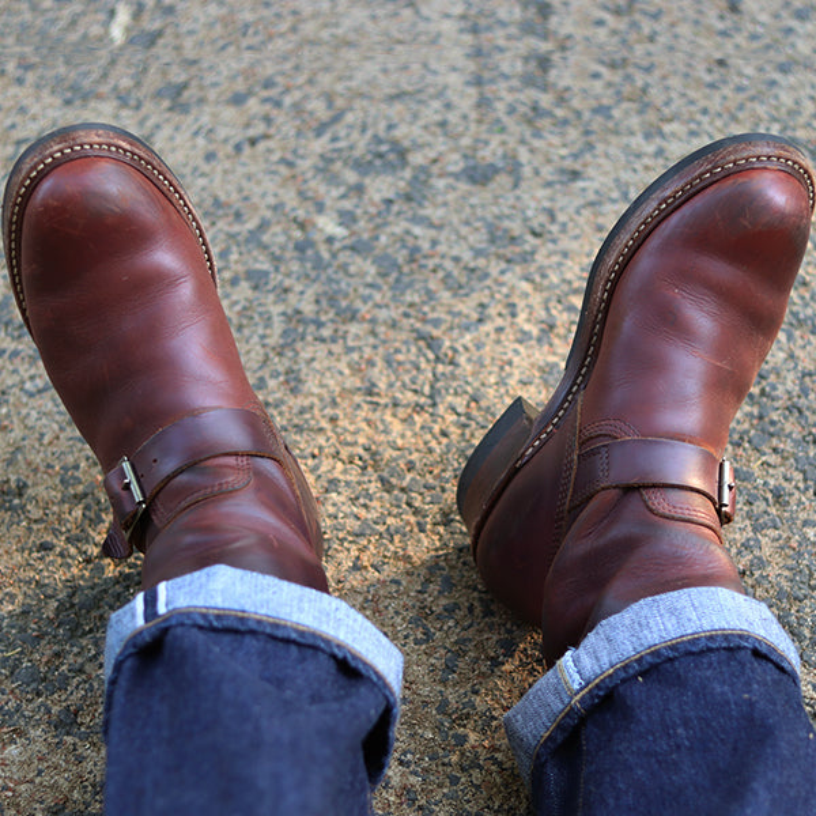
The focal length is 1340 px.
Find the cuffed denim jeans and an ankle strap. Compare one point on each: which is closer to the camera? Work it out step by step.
Cuffed denim jeans: at (339, 676), depth ≈ 62.1 cm
Ankle strap: at (177, 460), depth ≈ 72.7 cm
Compare the depths: 62.1 < 72.7
Answer: cuffed denim jeans
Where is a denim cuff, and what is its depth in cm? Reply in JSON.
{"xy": [263, 611], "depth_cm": 61.6}
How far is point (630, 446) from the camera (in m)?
0.734
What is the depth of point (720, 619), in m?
0.639
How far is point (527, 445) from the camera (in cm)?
78.4
